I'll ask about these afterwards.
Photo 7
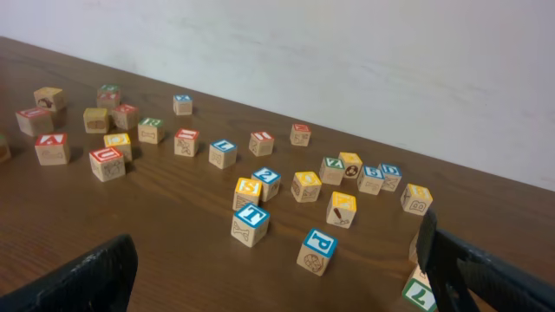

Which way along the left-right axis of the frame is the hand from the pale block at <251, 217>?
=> right
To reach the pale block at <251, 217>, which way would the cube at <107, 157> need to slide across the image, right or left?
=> right
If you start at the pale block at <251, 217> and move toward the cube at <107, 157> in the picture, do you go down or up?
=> up
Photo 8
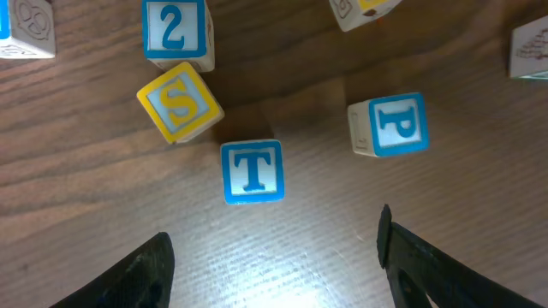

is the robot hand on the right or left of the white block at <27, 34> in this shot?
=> right
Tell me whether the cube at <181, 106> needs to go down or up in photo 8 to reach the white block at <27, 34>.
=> up
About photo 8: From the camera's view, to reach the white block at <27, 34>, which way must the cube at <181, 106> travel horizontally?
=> left
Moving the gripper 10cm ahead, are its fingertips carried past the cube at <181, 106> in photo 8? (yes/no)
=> yes
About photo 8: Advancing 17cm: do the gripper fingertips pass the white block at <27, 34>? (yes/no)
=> yes
